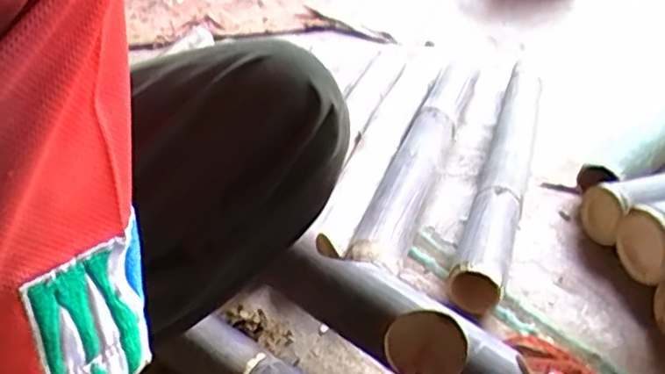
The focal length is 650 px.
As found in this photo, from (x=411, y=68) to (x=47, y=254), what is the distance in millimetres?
1062

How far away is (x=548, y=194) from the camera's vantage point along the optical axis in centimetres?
86.3

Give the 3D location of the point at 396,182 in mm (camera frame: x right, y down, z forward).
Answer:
(78, -6, 799)

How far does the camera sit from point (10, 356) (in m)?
0.212

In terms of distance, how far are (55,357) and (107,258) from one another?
0.038 meters

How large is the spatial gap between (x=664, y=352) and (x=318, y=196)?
442mm

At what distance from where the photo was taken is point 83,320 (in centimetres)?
23.3

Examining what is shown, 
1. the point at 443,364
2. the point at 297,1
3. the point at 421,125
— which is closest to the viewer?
the point at 443,364

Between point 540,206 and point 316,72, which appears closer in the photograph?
point 316,72

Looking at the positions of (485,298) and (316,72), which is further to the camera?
(485,298)

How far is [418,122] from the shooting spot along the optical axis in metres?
0.935

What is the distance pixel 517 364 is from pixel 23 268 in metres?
0.409

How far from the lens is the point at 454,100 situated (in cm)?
104.7

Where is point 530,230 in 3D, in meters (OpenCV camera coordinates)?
(0.248, 0.054, 0.817)

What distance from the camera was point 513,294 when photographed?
731mm

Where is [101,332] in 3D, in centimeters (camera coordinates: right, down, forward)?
(-8.6, 5.4, 24.1)

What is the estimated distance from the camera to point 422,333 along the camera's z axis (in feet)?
1.849

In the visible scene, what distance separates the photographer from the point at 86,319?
0.766ft

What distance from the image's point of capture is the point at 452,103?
1032 millimetres

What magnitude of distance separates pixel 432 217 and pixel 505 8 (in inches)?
30.37

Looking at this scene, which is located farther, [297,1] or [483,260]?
[297,1]

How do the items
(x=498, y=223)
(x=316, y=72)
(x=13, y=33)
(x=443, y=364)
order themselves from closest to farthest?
1. (x=13, y=33)
2. (x=316, y=72)
3. (x=443, y=364)
4. (x=498, y=223)

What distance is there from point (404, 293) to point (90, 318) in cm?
37.7
